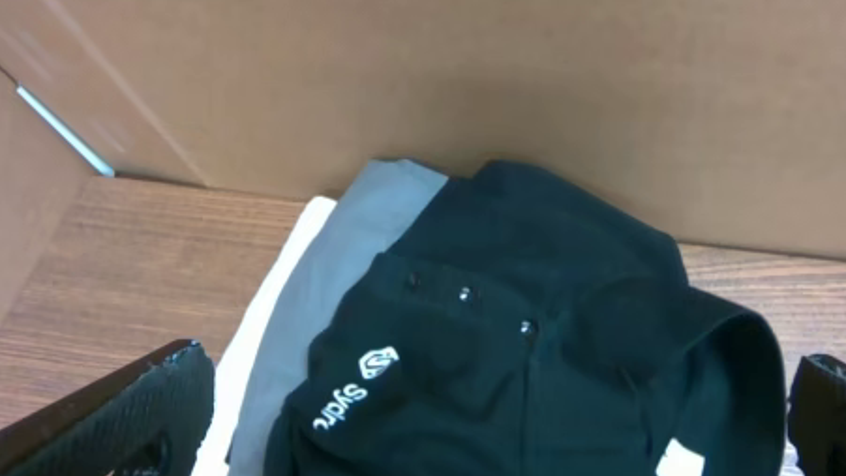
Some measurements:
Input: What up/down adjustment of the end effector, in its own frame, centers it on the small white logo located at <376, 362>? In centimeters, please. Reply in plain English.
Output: For the arm to point straight at the small white logo located at <376, 362>, its up/down shift in the end effector's frame is 17.3 cm down.
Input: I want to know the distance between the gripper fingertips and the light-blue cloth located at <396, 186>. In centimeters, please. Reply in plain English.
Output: The light-blue cloth located at <396, 186> sits 35.9 cm from the gripper's fingertips.
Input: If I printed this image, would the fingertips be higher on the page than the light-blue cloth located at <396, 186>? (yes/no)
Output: No.
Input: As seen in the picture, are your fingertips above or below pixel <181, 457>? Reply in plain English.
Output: In the picture, the fingertips are above pixel <181, 457>.
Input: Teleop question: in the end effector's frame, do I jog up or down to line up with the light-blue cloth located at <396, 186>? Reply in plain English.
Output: To aim directly at the light-blue cloth located at <396, 186>, the end effector must shift, in its own frame, down.
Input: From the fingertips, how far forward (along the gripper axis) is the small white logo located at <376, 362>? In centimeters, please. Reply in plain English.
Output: Depth-wise, along the approach, the small white logo located at <376, 362> lies in front of the fingers by 17.9 cm.
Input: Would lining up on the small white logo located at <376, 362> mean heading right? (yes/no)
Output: No.
